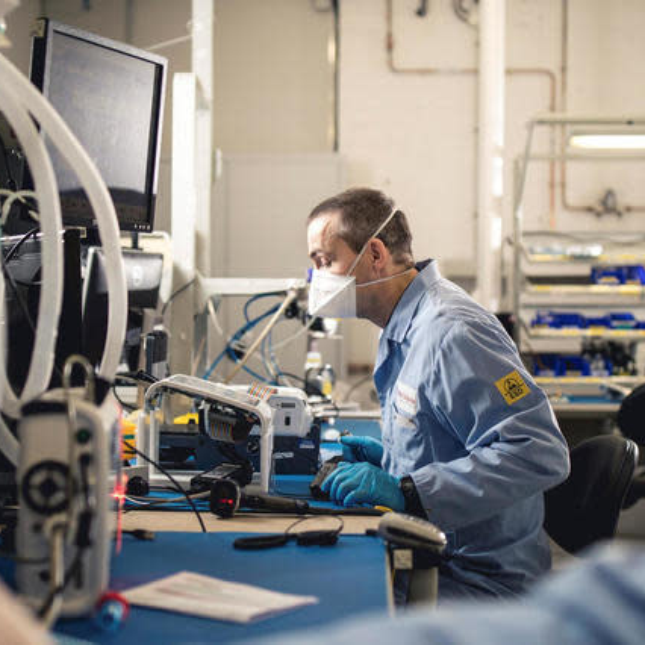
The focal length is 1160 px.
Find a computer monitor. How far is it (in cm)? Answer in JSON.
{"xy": [105, 117], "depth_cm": 192.0}
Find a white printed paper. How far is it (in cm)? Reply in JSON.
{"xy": [214, 598], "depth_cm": 132.1}
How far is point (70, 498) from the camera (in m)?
1.211
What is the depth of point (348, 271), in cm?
223.4
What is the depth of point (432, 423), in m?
2.003
